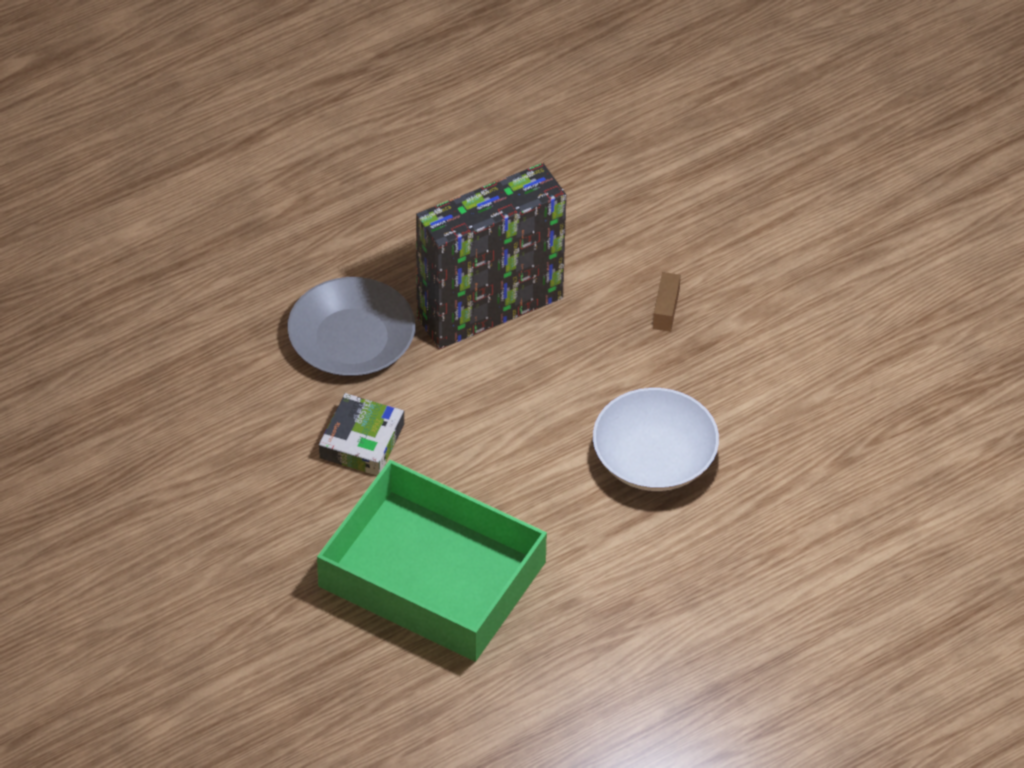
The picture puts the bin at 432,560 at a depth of 482 cm.
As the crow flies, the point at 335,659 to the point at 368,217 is 68 cm.
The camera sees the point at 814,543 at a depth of 484 cm.
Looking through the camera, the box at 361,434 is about 490 cm away.
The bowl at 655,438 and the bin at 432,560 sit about 33 cm from each other.
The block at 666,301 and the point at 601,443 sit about 24 cm from each other.
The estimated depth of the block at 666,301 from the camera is 503 cm.
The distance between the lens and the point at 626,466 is 491 cm.
